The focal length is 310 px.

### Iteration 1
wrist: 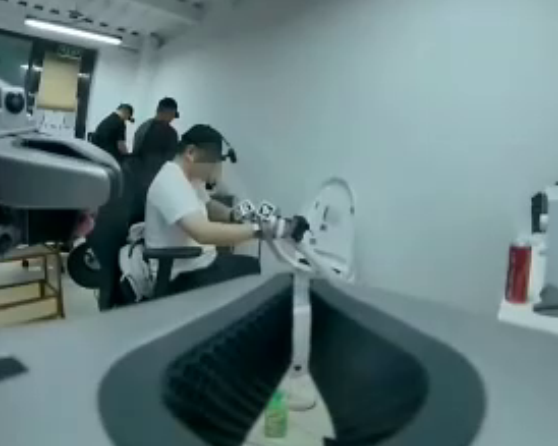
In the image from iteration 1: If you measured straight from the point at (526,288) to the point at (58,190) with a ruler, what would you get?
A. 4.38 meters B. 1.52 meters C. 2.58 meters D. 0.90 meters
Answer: D

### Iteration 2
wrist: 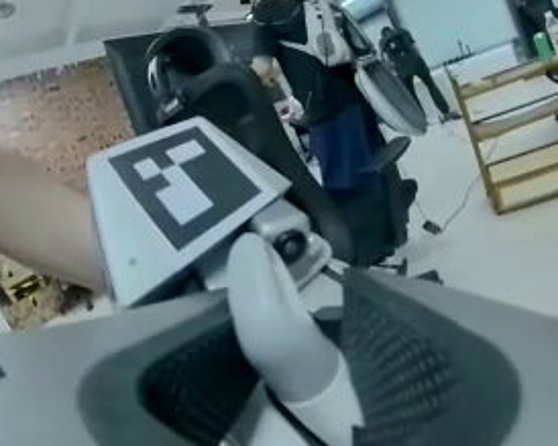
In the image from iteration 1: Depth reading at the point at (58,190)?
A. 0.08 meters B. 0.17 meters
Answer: B
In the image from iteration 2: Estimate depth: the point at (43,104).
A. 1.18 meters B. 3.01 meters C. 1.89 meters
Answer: B
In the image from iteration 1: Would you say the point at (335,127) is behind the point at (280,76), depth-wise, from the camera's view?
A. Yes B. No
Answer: B
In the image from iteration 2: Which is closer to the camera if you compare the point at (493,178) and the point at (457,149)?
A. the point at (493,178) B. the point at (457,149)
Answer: A
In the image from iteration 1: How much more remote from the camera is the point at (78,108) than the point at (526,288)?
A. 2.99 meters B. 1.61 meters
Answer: A
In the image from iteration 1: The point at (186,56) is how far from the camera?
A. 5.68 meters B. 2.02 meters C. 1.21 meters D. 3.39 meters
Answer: D
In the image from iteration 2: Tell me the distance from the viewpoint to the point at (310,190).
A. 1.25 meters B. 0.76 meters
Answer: B
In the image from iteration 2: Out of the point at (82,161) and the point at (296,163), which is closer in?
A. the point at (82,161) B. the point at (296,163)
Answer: B
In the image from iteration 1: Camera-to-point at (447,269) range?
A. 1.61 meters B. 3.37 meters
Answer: A
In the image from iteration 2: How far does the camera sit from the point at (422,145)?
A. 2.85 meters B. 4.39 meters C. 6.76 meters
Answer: A
